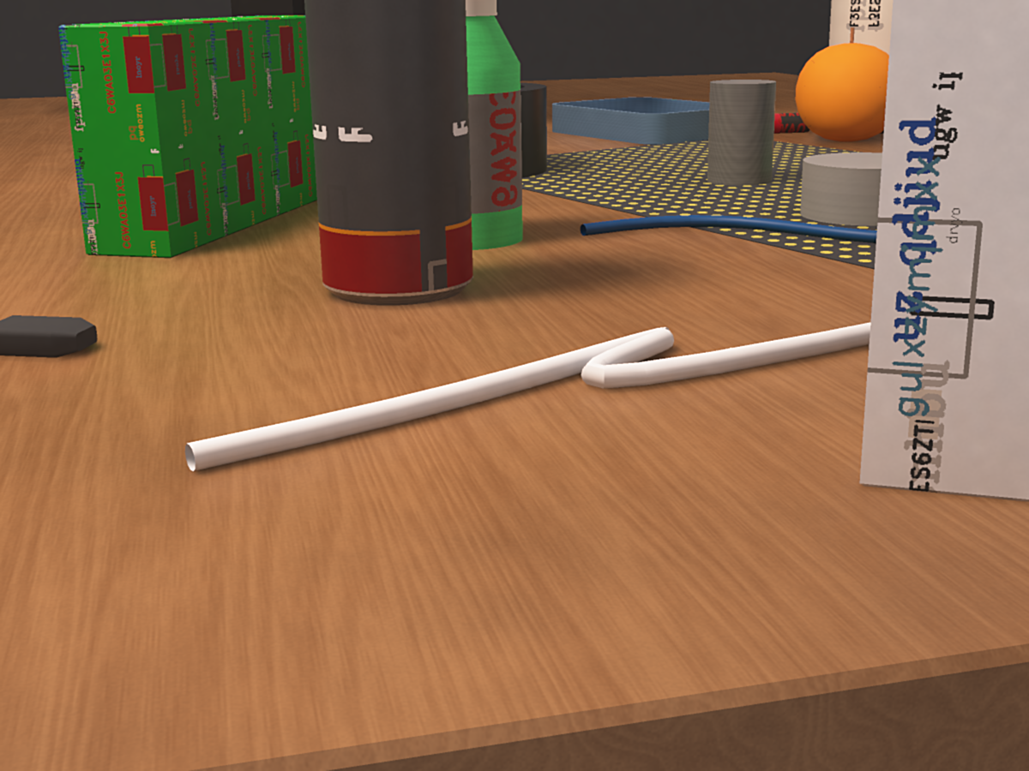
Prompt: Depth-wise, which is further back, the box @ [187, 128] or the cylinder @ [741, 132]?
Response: That's the cylinder.

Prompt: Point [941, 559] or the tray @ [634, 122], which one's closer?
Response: Point [941, 559].

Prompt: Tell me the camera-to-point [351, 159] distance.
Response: The camera is 0.409 m from point [351, 159].

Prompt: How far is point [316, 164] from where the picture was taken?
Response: Approximately 0.423 m.

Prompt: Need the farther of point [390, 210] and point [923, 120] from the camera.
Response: It's point [390, 210].

